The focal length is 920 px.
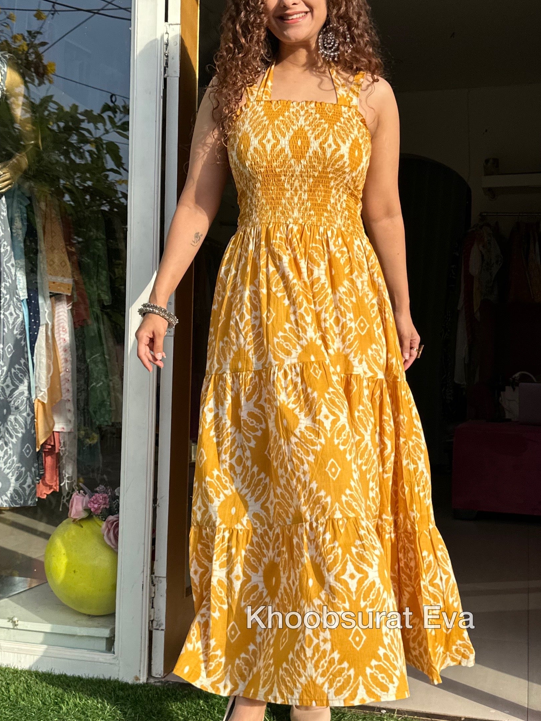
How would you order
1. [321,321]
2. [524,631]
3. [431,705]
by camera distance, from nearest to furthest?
[321,321] → [431,705] → [524,631]

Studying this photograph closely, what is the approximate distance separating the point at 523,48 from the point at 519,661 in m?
3.65

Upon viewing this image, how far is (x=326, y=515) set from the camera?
186 cm

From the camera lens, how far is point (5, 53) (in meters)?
2.71

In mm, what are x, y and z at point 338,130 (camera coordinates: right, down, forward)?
(144, -490, 1962)

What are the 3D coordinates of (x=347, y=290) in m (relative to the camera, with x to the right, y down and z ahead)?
(0.16, -0.15, 1.97)

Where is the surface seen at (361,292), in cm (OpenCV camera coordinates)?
(20, -15, 200)

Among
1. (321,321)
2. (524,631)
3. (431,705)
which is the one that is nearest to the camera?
(321,321)

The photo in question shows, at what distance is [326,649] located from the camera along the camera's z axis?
183 cm

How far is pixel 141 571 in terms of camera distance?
244 cm

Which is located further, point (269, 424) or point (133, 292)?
point (133, 292)

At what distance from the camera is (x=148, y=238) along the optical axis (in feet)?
8.05

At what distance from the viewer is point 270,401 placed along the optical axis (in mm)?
1950

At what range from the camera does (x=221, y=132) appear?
205cm

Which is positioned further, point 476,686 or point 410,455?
point 476,686

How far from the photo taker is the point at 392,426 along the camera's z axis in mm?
2035

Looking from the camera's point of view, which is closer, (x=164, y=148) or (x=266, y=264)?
(x=266, y=264)

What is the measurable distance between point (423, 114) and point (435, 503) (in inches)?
107

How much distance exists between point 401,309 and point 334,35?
633mm

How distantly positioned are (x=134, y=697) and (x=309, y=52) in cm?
162

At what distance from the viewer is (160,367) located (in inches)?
95.2

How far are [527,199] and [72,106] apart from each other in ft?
14.1

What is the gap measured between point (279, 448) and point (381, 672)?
487 mm
